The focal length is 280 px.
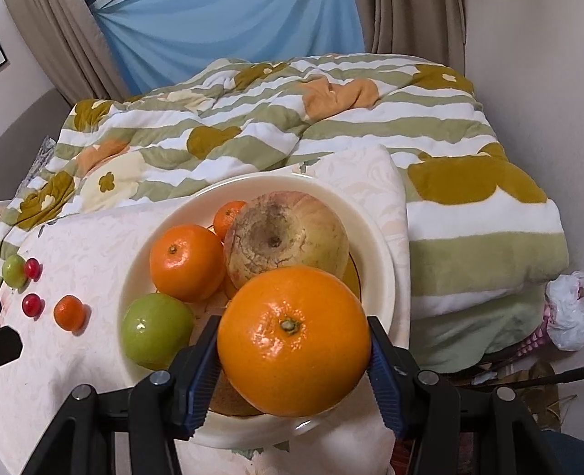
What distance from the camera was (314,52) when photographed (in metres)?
1.175

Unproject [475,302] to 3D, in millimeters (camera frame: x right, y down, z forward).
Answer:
(250, 85, 315)

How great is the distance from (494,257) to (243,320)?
0.340m

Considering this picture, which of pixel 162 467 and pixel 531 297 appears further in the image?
pixel 531 297

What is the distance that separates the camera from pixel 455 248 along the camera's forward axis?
1.035 feet

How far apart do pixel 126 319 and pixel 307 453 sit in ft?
0.452

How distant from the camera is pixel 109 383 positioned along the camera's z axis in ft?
0.581

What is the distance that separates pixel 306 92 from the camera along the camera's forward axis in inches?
26.61

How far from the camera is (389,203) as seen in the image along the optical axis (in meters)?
0.210

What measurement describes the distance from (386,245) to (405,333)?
2.15 inches

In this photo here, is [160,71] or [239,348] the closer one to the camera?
[239,348]

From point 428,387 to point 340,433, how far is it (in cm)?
9.5

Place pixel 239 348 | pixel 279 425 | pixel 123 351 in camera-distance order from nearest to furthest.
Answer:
pixel 239 348 → pixel 279 425 → pixel 123 351

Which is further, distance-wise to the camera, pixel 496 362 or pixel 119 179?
pixel 119 179

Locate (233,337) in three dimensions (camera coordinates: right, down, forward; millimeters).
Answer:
(-20, 34, 91)

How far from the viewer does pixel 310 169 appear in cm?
27.2

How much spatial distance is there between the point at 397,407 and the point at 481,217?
0.335 meters

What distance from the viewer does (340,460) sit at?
118 mm

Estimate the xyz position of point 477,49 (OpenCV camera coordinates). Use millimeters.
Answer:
(673, -701, 678)

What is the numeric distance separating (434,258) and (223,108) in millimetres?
824

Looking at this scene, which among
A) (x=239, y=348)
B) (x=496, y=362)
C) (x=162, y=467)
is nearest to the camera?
(x=162, y=467)

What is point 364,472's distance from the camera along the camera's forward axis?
0.107m

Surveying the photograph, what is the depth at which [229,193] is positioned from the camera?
233mm
